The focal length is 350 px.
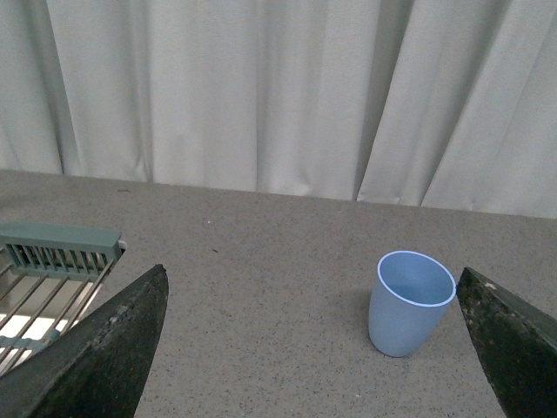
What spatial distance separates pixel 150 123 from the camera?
62.9 centimetres

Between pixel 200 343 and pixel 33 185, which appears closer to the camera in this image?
pixel 200 343

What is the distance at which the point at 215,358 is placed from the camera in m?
0.38

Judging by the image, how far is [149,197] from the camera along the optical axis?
63.9 centimetres

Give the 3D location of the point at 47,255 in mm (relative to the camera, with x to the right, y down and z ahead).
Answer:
(-333, 60, 498)

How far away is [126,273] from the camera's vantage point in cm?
48.0

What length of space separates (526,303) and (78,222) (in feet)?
2.04

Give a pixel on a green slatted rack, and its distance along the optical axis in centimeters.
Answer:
[52,262], 50.1 centimeters

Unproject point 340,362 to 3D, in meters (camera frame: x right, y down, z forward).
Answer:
(0.069, 0.165, 0.384)

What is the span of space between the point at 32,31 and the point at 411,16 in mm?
598

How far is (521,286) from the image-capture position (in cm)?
50.6

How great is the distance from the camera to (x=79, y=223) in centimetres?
56.5

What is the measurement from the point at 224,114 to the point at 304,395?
45.2 cm

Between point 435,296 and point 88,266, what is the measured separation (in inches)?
18.02

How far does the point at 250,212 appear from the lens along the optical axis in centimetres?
61.9

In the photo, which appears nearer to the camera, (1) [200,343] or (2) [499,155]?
(1) [200,343]

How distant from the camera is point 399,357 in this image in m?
0.39

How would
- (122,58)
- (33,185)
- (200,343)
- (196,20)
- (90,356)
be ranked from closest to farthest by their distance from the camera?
(90,356) < (200,343) < (196,20) < (122,58) < (33,185)
